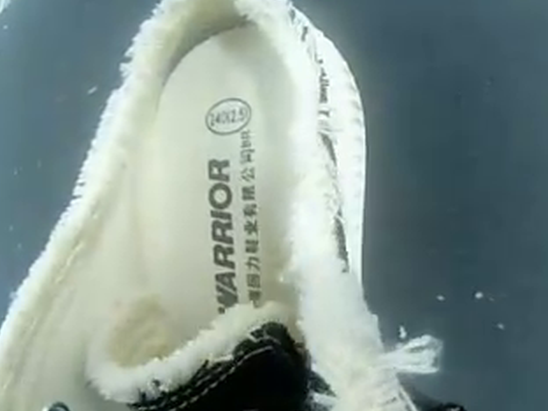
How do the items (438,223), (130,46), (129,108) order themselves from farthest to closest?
(130,46) > (438,223) > (129,108)

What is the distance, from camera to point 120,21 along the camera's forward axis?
0.166 metres

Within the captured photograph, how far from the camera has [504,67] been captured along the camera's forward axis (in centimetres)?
11.3

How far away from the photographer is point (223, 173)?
11.2 centimetres

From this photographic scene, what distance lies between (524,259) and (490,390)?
55 millimetres

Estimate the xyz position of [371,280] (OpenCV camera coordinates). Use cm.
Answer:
(3.5, 2.7, 12.9)

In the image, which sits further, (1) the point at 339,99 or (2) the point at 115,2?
(2) the point at 115,2

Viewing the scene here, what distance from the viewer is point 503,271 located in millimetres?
114

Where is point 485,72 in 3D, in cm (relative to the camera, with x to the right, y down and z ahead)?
(7.6, -5.2, 11.6)

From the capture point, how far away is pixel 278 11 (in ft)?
0.310

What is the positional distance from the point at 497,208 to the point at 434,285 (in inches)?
1.45

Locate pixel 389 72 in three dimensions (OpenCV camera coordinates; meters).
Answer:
(0.040, -0.050, 0.127)

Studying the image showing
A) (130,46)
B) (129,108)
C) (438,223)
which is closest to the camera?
(129,108)

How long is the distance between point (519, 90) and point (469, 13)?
3.7 centimetres

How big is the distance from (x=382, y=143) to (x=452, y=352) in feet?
0.273

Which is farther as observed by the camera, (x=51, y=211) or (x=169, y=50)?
(x=51, y=211)

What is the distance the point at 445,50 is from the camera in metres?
0.120

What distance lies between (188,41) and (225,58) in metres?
0.015

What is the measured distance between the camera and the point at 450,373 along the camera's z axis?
4.73 inches

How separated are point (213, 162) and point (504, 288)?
4.37 inches

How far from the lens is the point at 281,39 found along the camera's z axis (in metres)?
0.094

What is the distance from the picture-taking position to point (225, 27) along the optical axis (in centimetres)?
10.8

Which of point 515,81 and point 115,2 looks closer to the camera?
point 515,81
